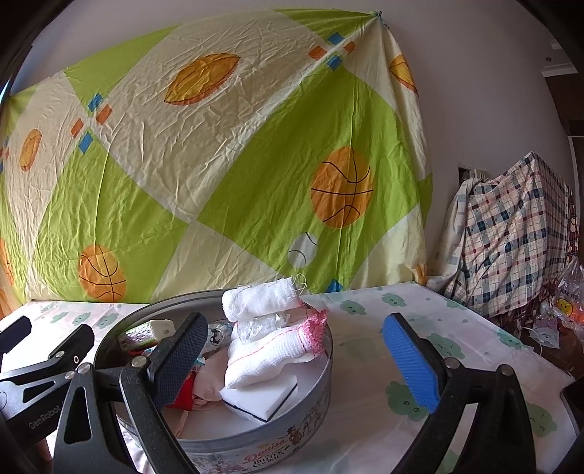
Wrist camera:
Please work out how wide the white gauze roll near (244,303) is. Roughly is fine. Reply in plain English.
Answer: The white gauze roll near (244,303) measures 33 millimetres across.
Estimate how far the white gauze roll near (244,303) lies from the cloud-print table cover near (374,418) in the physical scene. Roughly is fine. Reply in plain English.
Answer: The Euclidean distance from the cloud-print table cover near (374,418) to the white gauze roll near (244,303) measures 178 millimetres.
